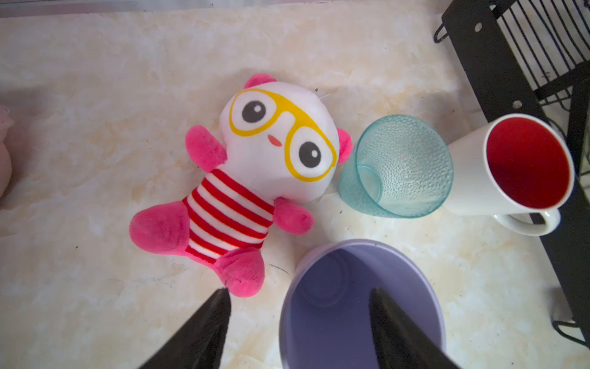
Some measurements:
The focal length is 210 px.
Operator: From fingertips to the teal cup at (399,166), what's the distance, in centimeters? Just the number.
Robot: 17.3
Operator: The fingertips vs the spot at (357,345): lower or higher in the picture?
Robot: higher
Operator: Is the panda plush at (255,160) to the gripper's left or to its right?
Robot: left
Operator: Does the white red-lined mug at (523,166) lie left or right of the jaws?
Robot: right
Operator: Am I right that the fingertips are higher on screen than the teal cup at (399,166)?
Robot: no
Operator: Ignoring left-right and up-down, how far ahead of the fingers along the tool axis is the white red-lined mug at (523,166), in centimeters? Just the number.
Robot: 13.7
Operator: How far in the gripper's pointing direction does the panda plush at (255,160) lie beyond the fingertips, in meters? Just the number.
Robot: 0.097
